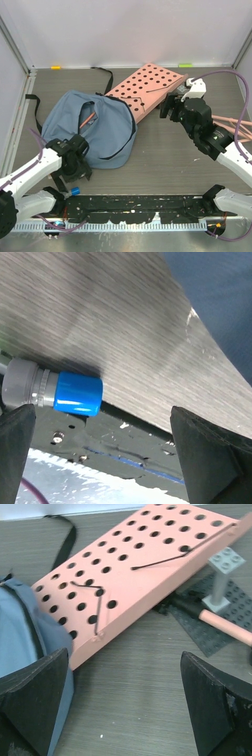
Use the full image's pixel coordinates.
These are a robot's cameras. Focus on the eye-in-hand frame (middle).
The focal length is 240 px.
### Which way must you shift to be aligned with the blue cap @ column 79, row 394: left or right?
Left.

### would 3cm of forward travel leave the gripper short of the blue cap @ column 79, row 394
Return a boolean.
False

